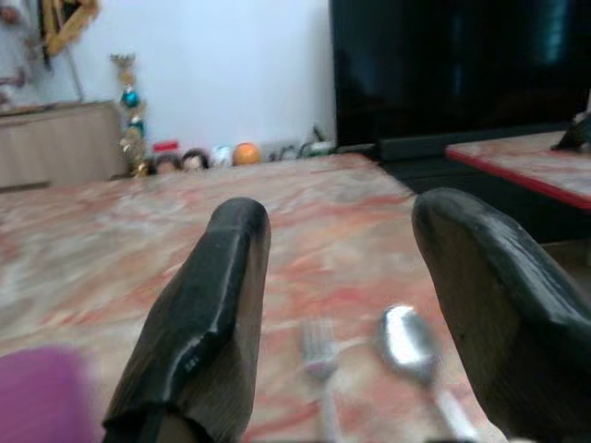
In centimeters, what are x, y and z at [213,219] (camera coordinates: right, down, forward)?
(-1.9, 0.1, 8.7)

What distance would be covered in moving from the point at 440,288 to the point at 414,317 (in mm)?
200

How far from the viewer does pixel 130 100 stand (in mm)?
1440

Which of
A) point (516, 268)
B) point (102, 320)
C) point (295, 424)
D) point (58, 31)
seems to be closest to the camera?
point (516, 268)

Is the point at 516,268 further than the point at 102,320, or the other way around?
the point at 102,320

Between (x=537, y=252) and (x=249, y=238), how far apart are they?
0.053 m

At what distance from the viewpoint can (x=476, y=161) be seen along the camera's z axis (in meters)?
0.791

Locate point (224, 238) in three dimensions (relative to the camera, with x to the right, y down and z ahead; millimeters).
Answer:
(-14, 5, 74)

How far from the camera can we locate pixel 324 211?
557 mm

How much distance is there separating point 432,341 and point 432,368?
0.021m

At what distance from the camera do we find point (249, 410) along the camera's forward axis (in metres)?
0.076

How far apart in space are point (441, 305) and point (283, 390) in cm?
18.2

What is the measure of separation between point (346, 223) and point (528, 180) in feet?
1.162

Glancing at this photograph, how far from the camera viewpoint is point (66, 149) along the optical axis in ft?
3.487

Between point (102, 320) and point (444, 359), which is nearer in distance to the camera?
point (444, 359)

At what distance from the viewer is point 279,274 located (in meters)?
0.392

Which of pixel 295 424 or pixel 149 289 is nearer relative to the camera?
pixel 295 424

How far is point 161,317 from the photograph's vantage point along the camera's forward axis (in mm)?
61

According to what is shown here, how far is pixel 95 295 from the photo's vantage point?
38.9cm

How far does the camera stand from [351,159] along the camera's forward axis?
86.4 cm

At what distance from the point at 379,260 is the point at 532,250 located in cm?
33.9

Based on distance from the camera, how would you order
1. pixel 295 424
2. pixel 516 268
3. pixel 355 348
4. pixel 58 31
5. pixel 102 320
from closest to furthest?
pixel 516 268 < pixel 295 424 < pixel 355 348 < pixel 102 320 < pixel 58 31

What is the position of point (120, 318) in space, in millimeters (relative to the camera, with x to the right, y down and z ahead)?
(-161, 96, 344)
